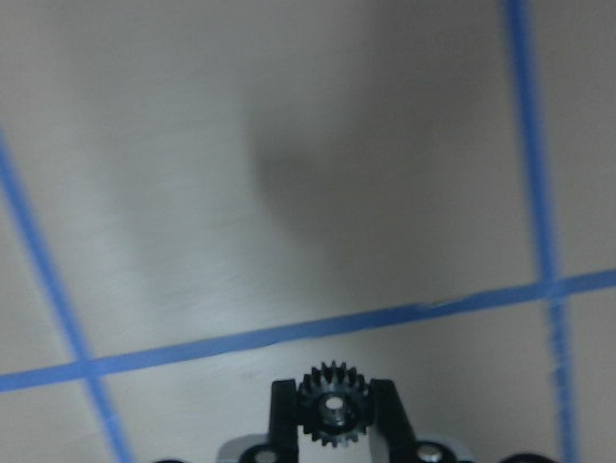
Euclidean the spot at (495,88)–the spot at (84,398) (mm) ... 256
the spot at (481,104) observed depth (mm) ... 232
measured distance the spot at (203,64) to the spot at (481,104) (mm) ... 124
